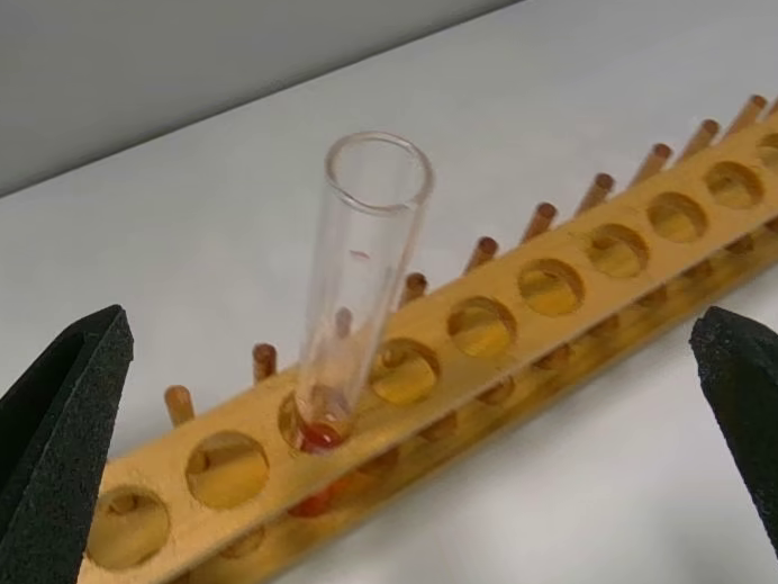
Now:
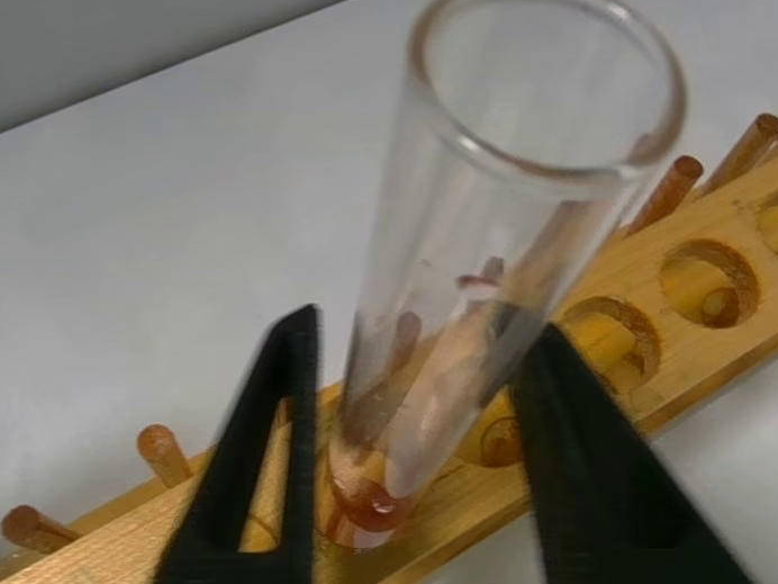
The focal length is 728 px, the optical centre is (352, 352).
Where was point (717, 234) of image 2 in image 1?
[558, 254]
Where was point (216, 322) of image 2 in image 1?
[206, 331]
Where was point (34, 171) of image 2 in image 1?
[58, 216]
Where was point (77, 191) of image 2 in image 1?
[93, 232]
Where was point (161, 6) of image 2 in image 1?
[161, 89]
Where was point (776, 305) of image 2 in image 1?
[594, 301]
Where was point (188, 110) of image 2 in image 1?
[181, 168]
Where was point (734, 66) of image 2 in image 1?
[609, 134]
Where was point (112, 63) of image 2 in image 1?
[121, 132]
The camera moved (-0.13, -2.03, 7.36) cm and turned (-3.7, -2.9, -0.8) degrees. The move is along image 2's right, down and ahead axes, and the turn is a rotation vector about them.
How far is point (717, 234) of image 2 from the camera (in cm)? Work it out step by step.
Same point in image 1: (558, 254)
Lens distortion: small
Without the rotation = (558, 254) rotated by (3.7, 2.9, 0.8) degrees = (603, 207)
Disparity in x = 603 − 717 = -114 px
Pixels from centre = 603 − 352 = 251 px
Depth = (focal length × move right − pixels from centre × move ahead) ÷ disparity = (728 × (-0.13) − 251 × 7.36) ÷ (-114) = (-94.64 − 1847.36) ÷ (-114) = -1942 ÷ (-114) = 17.0 cm
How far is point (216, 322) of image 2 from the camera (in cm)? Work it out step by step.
Same point in image 1: (206, 331)
Lens distortion: small
Without the rotation = (206, 331) rotated by (3.7, 2.9, 0.8) degrees = (244, 282)
Disparity in y = 282 − 322 = -40 px
Pixels from centre = 282 − 352 = -70 px
Depth = (focal length × move down − pixels from centre × move ahead) ÷ disparity = (728 × (-2.03) − (-70) × 7.36) ÷ (-40) = (-1477.84 − (-515.2)) ÷ (-40) = -962.64 ÷ (-40) = 24.1 cm
